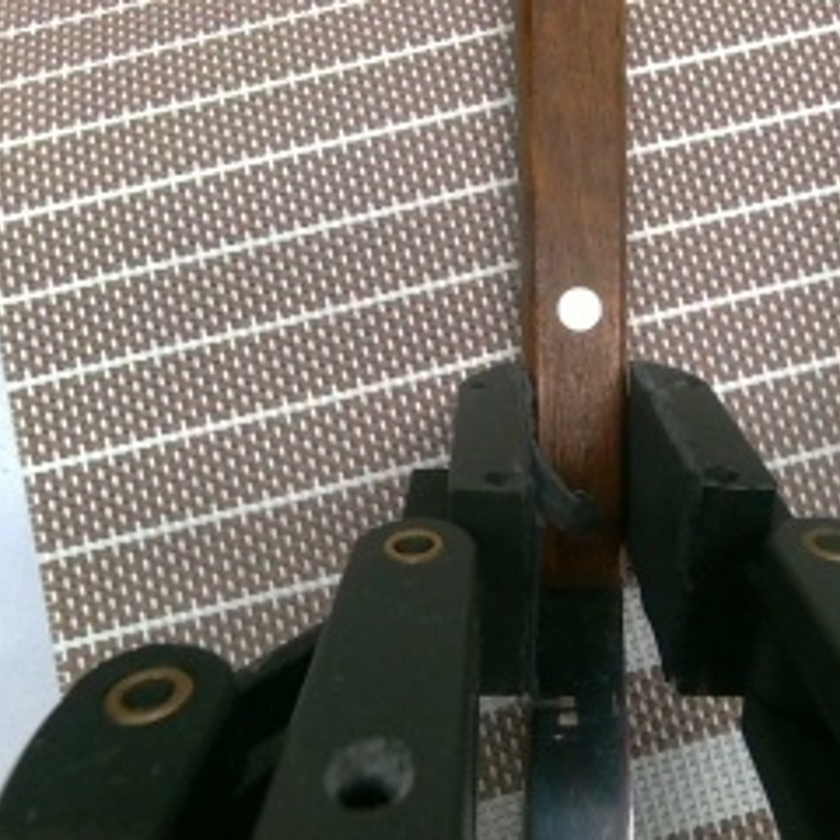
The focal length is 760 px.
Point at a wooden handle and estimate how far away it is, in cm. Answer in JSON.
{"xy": [579, 264], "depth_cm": 9.6}
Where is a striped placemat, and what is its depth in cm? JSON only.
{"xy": [246, 166], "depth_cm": 11.8}
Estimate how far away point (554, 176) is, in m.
0.097
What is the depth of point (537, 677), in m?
0.093
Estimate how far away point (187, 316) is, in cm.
11.5
